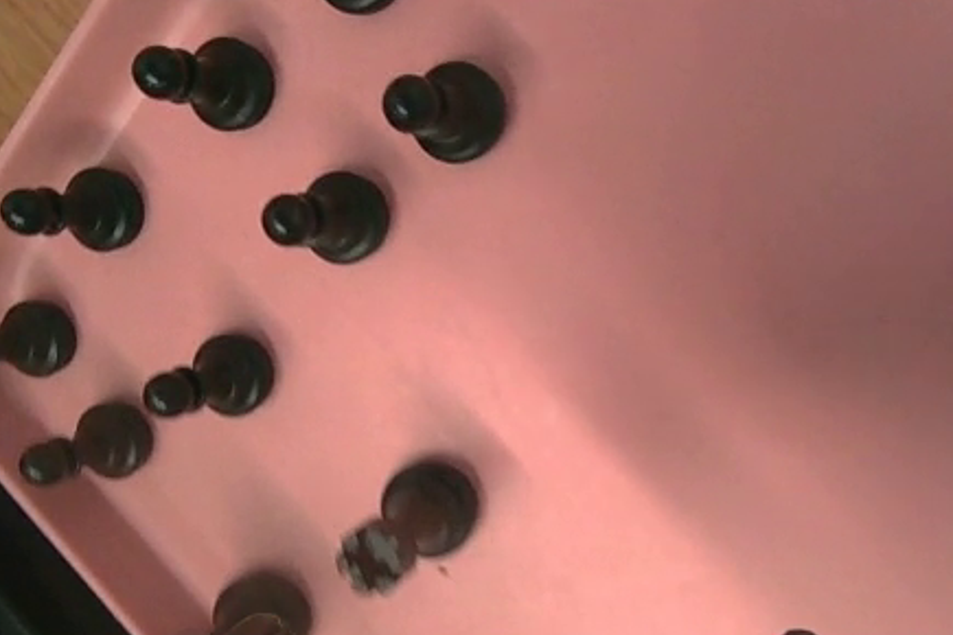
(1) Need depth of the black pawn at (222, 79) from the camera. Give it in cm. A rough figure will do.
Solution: I'd say 14 cm.
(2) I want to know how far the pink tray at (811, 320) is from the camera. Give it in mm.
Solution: Roughly 130 mm from the viewpoint.
